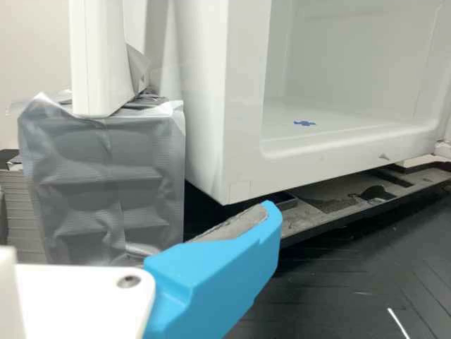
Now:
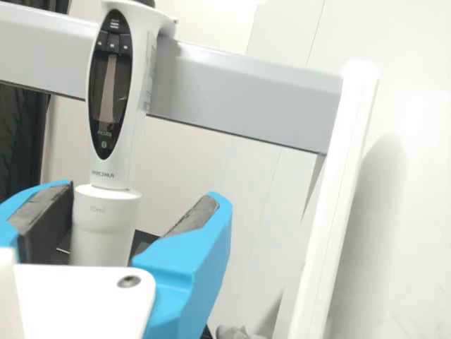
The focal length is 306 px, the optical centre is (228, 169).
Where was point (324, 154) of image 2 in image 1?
out of view
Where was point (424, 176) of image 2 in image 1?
out of view
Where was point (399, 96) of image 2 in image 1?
out of view
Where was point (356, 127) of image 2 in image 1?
out of view
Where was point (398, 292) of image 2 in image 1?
out of view
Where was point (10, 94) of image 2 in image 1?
out of view
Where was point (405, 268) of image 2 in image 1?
out of view
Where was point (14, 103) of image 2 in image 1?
out of view
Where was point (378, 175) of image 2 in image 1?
out of view
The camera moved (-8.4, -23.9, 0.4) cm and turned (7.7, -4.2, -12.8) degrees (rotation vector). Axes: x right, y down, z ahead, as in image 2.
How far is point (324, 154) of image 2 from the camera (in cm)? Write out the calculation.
In image 1: out of view, so can't triangulate
Estimated depth ≈ 19.7 cm
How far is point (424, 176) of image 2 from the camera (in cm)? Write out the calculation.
In image 1: out of view, so can't triangulate
Estimated depth ≈ 19.9 cm
